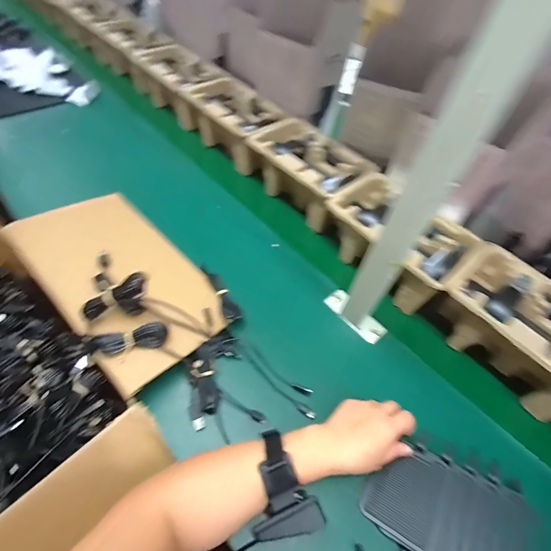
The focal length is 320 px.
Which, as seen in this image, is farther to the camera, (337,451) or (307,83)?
(307,83)

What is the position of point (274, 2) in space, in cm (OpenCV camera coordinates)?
(-0.2, -55.3, 64.9)

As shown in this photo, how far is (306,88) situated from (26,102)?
731 millimetres

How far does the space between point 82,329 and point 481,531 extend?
1.709ft

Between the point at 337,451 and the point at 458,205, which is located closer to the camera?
the point at 337,451

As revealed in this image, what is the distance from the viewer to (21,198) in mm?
656

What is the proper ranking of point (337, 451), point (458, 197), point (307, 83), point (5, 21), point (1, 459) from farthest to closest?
point (5, 21)
point (307, 83)
point (458, 197)
point (1, 459)
point (337, 451)

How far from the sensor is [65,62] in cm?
92.8

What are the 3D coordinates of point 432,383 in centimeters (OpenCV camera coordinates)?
(24.3, 16.8, 49.6)

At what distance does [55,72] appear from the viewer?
0.858m

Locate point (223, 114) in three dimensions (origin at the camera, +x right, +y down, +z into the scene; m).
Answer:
(-0.109, -0.338, 0.674)

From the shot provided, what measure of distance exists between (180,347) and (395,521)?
32.6 cm

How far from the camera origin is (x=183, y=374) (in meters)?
0.420

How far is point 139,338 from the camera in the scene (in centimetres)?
41.7

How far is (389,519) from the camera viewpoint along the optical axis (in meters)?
0.361

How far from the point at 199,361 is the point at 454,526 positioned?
1.128 ft

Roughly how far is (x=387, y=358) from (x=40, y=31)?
135.0 cm

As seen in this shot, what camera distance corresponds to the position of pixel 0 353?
48.5 cm

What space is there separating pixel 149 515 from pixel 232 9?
0.923m

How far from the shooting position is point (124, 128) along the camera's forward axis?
2.612 feet

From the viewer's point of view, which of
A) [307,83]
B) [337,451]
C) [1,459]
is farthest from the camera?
[307,83]

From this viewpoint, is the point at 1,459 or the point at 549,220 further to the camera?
the point at 549,220

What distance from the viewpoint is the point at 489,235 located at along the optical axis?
2.176 ft
